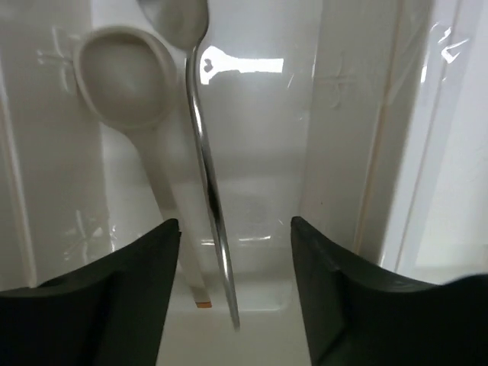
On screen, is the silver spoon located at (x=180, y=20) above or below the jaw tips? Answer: Above.
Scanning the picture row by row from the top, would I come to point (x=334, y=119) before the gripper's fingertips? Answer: Yes.
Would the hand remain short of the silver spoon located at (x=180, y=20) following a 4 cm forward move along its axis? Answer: Yes.
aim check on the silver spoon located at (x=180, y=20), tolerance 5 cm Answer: No.
